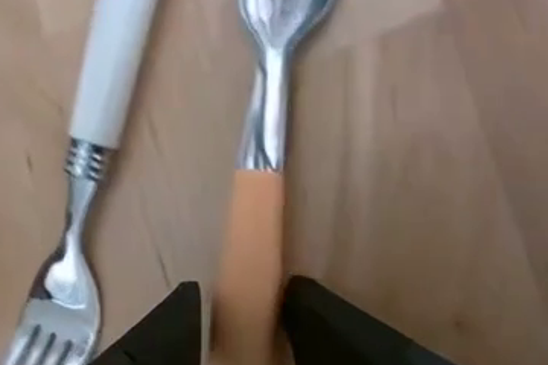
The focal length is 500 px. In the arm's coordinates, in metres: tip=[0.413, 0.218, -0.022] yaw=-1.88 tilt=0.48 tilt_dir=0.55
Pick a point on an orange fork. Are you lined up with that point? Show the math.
Orange fork: pixel (247, 227)
Spot straight below the gripper: (254, 297)
Error right in the picture ≈ 0.004 m
Error up in the picture ≈ 0.017 m
Picture right, in the arm's axes = (cos(yaw), sin(yaw)) = (cos(-1.88), sin(-1.88)) = (-0.304, -0.953)
Picture up, in the arm's axes = (-sin(yaw), cos(yaw)) = (0.953, -0.304)
Move = error right · picture right + error up · picture up = 0.004 · (-0.304, -0.953) + 0.017 · (0.953, -0.304) = (0.015, -0.009) m
New position = tip + move = (0.413, 0.218) + (0.015, -0.009) = (0.428, 0.209) m
Length of the move = √(0.015² + (-0.009)²) = 0.017 m
Lined up (within 0.02 m)? 0.017 < 0.02, so yes
